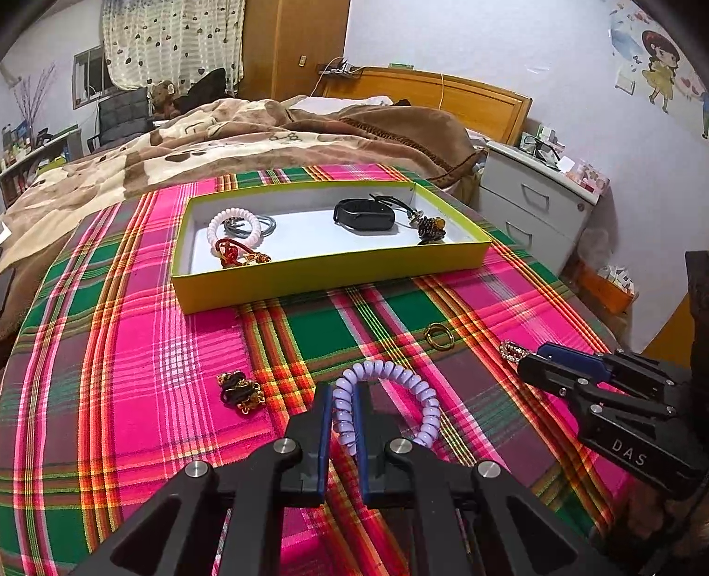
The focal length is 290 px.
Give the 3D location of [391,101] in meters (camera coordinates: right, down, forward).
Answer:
(0.221, -1.092, 1.400)

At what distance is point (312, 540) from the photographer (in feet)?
0.292

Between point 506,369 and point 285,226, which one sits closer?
point 506,369

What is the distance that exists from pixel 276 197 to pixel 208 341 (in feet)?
0.638

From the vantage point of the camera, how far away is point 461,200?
919mm

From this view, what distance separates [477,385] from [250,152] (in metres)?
0.793

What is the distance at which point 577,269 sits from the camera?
2.813 feet

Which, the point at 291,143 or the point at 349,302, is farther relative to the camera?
the point at 291,143

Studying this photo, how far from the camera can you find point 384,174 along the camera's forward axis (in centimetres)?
48.1

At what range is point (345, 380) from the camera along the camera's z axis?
13.0 centimetres

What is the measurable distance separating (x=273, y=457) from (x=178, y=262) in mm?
174

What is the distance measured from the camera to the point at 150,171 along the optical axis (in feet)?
1.950

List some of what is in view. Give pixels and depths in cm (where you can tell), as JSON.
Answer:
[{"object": "box", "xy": [329, 274], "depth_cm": 21.1}, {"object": "purple coil band", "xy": [394, 400]}]

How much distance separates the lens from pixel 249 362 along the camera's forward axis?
0.529 feet

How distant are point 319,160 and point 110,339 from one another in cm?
65.7

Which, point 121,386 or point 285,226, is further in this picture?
point 285,226

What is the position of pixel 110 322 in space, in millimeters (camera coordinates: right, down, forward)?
(-190, 21, 162)

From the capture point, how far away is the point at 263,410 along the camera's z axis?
13.9 centimetres
